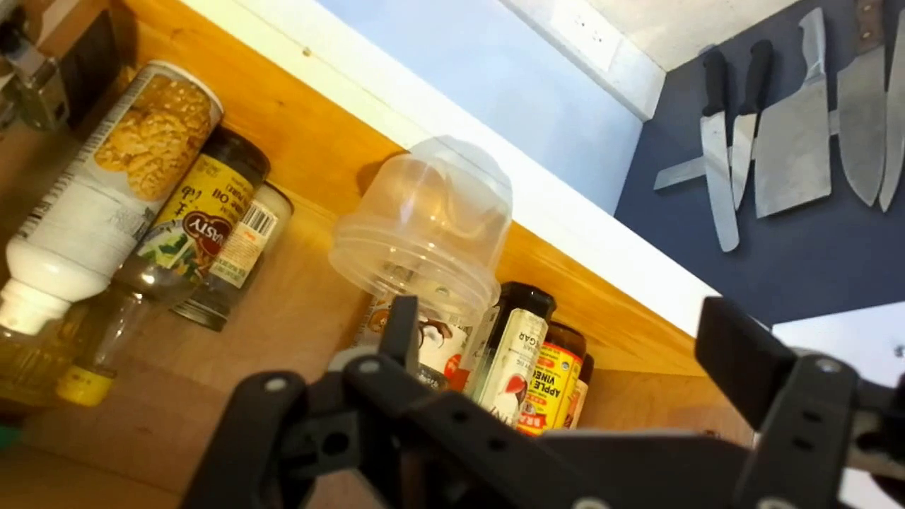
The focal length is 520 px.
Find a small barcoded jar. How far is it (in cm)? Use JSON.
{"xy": [247, 247], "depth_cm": 46.9}
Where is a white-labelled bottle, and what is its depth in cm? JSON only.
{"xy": [512, 361], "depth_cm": 44.5}
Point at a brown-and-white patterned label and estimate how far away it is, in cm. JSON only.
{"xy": [453, 354], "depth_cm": 48.2}
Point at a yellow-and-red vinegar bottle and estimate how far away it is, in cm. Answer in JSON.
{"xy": [548, 388], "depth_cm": 50.8}
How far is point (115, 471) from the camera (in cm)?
46.5
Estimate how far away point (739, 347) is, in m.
0.14
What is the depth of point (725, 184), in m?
0.63
